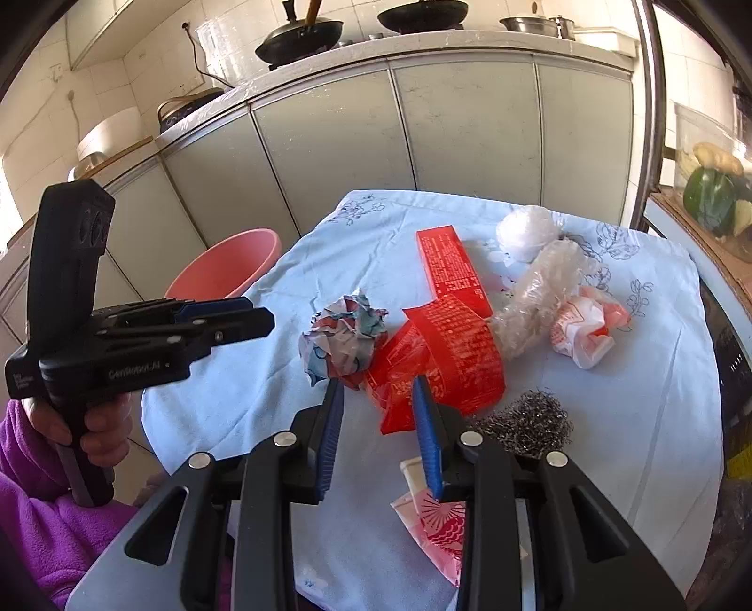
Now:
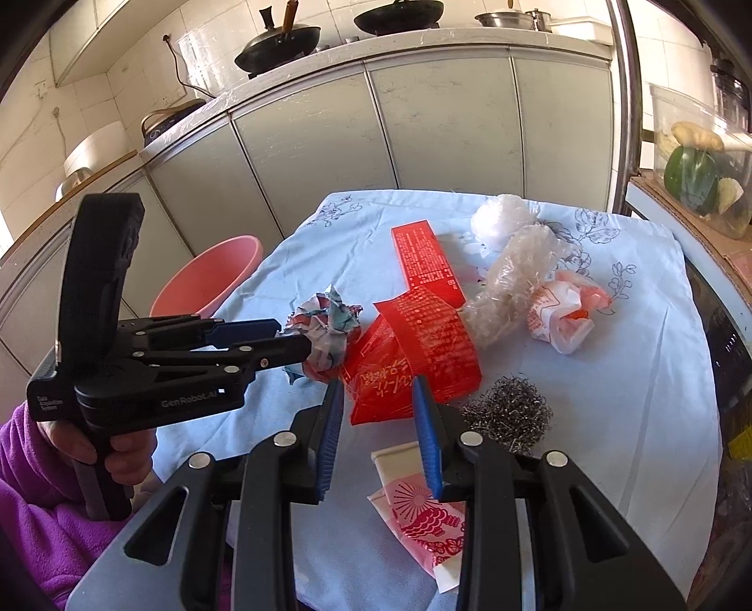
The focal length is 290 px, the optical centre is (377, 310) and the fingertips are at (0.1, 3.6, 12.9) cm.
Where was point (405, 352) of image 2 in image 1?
[437, 362]
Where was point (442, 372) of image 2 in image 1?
[471, 384]
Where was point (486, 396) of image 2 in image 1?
[512, 408]
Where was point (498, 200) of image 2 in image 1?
[526, 211]
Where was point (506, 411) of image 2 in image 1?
[531, 424]
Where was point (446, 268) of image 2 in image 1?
[473, 276]
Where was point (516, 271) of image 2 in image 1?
[545, 286]
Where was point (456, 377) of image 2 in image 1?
[483, 388]
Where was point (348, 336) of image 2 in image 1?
[375, 341]
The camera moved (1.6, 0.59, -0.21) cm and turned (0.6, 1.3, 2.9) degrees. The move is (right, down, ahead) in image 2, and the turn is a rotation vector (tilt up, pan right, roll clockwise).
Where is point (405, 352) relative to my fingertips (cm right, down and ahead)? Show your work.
In image 1: (437, 362)
Lens distortion: small
Without the rotation = (437, 362) rotated by (-0.6, -1.3, -2.9) degrees = (433, 362)
Disparity in x = 433 - 405 = 28 px
Pixels from centre = 433 - 377 = 56 px
Depth = (focal length · move right - pixels from centre · move ahead) / disparity = (290 · 1.6 - 56 · (-0.21)) / 28 = (464 - (-11.76)) / 28 = 475.76 / 28 = 17.0 cm
Right of the camera = (x - centre x) · depth / focal length = (405 - 377) · 17.0 / 290 = 1.6 cm
Down from the camera = (y - centre y) · depth / focal length = (352 - 310) · 17.0 / 290 = 2.5 cm
Offset = (right, down, depth) - fingertips = (1.6, 2.5, 17.0) - (0.1, 3.6, 12.9) = (1.5, -1.1, 4.1) cm
Between the fingers? no
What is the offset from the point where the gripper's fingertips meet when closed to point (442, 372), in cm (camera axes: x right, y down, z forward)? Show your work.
In image 1: (471, 384)
Lens distortion: too large to triangulate
Depth ≈ 16.4 cm
Right of the camera ≈ 3.8 cm
Down from the camera ≈ 3.7 cm
Offset = (right, down, depth) - fingertips = (3.8, 3.7, 16.4) - (0.1, 3.6, 12.9) = (3.7, 0.1, 3.5) cm
Between the fingers? no
